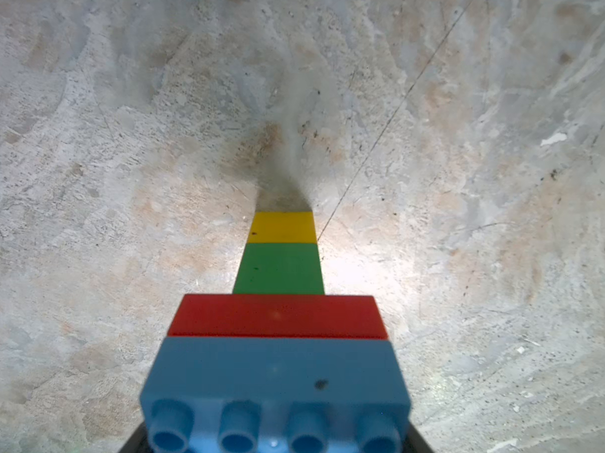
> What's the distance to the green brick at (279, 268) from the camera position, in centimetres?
The depth is 13.6 centimetres.
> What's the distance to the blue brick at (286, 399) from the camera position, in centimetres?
The depth is 7.5 centimetres.
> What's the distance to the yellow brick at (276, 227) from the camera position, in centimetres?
The depth is 16.6 centimetres.
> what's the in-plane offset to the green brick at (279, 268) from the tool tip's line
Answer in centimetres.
0.2 centimetres right and 1.8 centimetres up.
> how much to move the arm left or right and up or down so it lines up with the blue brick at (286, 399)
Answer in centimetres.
Adjust 0.2 centimetres right and 2.5 centimetres up.
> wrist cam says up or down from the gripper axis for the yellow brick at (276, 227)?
Up.
